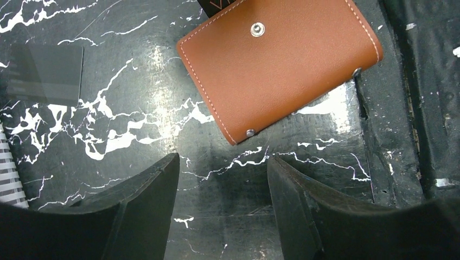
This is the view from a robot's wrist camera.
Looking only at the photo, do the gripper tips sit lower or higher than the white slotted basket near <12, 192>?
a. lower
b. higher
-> b
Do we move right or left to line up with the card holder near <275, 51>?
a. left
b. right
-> b
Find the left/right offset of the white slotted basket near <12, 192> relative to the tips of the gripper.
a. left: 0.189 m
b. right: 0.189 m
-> a
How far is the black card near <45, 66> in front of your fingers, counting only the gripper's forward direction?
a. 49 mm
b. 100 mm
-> b
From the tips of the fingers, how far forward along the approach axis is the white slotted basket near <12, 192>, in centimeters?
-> 0.9 cm
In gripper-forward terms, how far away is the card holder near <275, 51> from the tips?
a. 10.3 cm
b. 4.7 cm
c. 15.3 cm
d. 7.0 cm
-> b
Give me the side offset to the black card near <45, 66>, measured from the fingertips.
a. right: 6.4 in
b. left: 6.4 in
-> b
